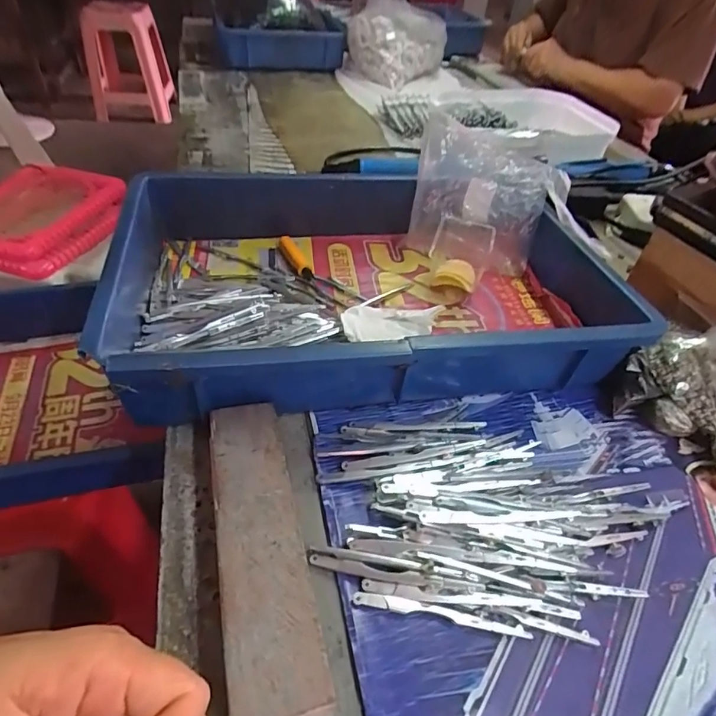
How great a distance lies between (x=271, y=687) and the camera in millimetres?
218

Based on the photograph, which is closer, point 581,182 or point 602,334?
point 602,334

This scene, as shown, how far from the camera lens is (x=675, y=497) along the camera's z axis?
0.351m

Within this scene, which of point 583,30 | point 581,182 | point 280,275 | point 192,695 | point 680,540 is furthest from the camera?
point 583,30

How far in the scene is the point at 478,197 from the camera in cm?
51.9

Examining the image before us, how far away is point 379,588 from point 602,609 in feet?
0.451

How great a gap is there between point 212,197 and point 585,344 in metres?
0.398

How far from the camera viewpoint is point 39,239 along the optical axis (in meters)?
0.912

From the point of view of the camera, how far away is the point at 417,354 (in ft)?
1.083

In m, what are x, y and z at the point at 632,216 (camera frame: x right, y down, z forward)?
(0.379, -0.195, 0.649)

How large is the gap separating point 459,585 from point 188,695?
15.8 centimetres

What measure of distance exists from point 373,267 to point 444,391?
190 mm

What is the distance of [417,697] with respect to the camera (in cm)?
24.5

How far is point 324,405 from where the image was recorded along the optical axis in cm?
36.7

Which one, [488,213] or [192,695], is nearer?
[192,695]

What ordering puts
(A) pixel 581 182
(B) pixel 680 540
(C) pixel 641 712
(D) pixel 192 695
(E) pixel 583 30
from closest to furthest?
1. (D) pixel 192 695
2. (C) pixel 641 712
3. (B) pixel 680 540
4. (A) pixel 581 182
5. (E) pixel 583 30

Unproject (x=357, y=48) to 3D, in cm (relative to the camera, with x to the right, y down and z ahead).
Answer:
(-0.2, -67.2, 102.4)

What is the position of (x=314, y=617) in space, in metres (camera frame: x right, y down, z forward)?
(-0.022, 0.133, 0.241)

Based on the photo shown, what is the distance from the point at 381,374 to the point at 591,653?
0.684ft

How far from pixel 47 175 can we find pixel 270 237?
2.869ft

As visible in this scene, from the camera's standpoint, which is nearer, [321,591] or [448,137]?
[321,591]

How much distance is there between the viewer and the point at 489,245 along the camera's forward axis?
0.511m

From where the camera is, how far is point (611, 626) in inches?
11.05
